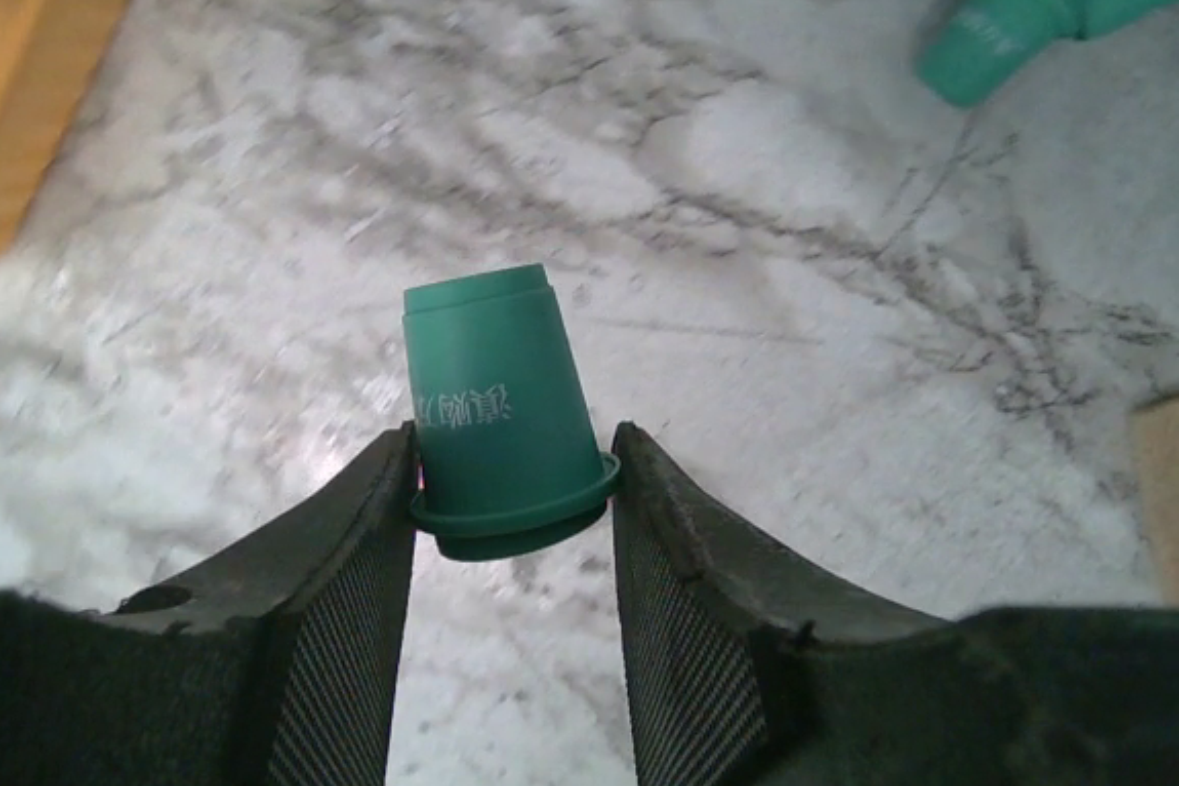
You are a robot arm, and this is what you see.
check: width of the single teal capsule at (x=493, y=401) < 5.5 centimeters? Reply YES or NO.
YES.
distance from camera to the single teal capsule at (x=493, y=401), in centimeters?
12.5 centimeters.
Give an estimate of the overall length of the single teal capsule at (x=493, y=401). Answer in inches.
1.7 inches.
